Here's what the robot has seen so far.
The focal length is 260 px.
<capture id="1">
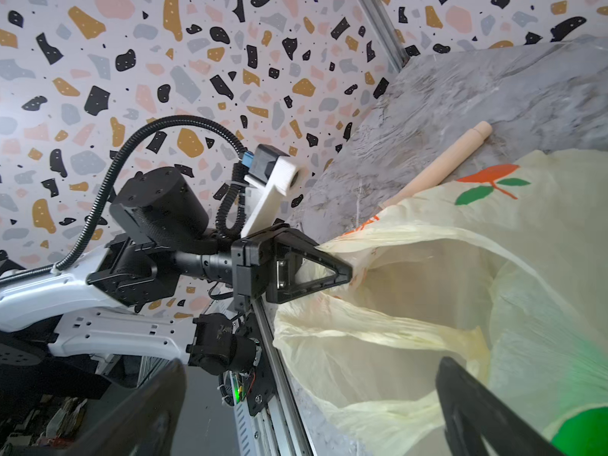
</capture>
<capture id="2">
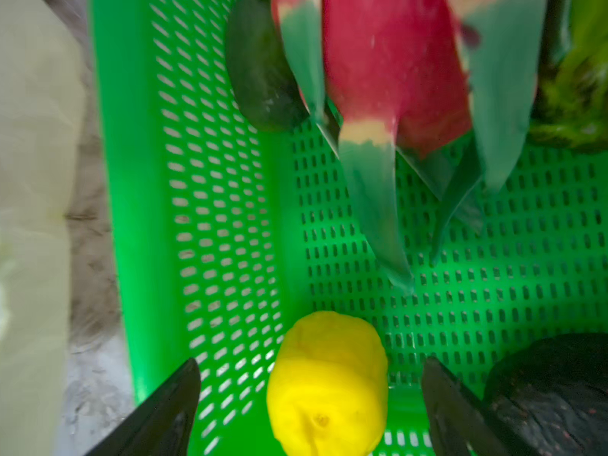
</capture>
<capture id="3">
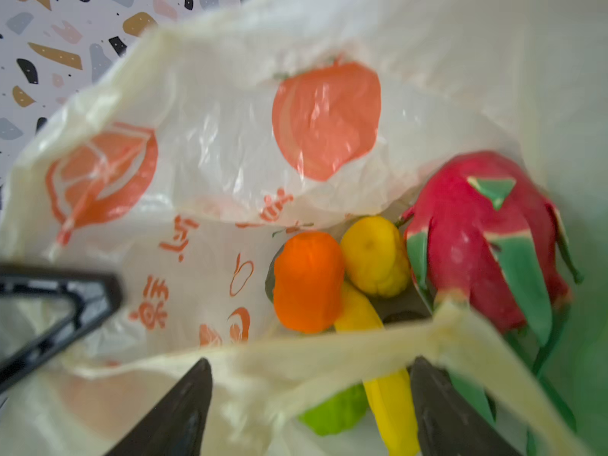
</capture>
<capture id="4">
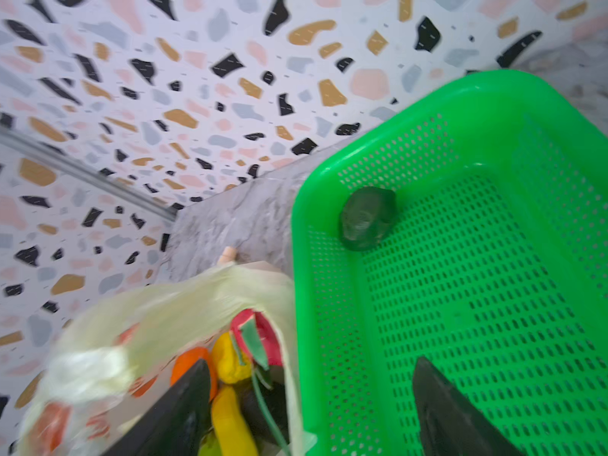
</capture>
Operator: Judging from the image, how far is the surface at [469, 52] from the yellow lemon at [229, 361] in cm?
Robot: The distance of the surface at [469, 52] from the yellow lemon at [229, 361] is about 50.5 centimetres.
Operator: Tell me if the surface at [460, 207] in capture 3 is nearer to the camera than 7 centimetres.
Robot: no
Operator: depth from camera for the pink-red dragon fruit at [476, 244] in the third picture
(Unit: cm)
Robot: The camera sees the pink-red dragon fruit at [476, 244] in the third picture at a depth of 15.2 centimetres.
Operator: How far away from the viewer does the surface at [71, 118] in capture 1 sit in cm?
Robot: Measured from the camera, the surface at [71, 118] in capture 1 is 54.5 centimetres away.
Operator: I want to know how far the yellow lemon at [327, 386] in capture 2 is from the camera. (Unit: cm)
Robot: The depth of the yellow lemon at [327, 386] in capture 2 is 11.7 centimetres.
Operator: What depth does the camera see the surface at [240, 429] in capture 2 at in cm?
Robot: The z-distance from the camera to the surface at [240, 429] in capture 2 is 13.1 centimetres.
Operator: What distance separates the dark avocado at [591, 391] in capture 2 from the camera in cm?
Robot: From where the picture was taken, the dark avocado at [591, 391] in capture 2 is about 10.2 centimetres away.
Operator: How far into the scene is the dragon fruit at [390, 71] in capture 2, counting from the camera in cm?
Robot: As far as I can tell, the dragon fruit at [390, 71] in capture 2 is 8.1 centimetres from the camera.
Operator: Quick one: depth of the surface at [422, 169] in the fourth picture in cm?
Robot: The camera sees the surface at [422, 169] in the fourth picture at a depth of 30.9 centimetres.
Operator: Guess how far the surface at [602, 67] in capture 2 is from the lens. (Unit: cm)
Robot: Relative to the camera, the surface at [602, 67] in capture 2 sits at a depth of 8.2 centimetres.
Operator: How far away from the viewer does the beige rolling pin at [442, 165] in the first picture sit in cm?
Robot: Along the camera's viewing axis, the beige rolling pin at [442, 165] in the first picture is 41.8 centimetres out.
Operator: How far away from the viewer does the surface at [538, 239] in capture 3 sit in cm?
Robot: The surface at [538, 239] in capture 3 lies at roughly 14.8 centimetres from the camera.
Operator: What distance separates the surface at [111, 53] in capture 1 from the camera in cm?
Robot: The surface at [111, 53] in capture 1 lies at roughly 52.7 centimetres from the camera.
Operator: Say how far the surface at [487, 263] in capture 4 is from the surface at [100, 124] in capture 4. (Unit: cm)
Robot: The direct distance between the surface at [487, 263] in capture 4 and the surface at [100, 124] in capture 4 works out to 70.8 centimetres.
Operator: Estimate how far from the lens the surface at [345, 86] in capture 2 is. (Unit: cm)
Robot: The distance from the camera to the surface at [345, 86] in capture 2 is 9.3 centimetres.
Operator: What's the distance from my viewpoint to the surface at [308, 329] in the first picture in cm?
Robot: Measured from the camera, the surface at [308, 329] in the first picture is 24.3 centimetres away.
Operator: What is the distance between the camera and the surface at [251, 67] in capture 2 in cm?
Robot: The estimated depth of the surface at [251, 67] in capture 2 from the camera is 13.0 centimetres.
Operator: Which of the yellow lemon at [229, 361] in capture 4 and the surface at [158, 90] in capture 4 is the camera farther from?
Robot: Of the yellow lemon at [229, 361] in capture 4 and the surface at [158, 90] in capture 4, the one with the larger depth is the surface at [158, 90] in capture 4.
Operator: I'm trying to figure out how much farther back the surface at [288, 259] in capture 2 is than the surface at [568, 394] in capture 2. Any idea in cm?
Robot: Relative to the surface at [568, 394] in capture 2, the surface at [288, 259] in capture 2 is further back by 7.6 centimetres.
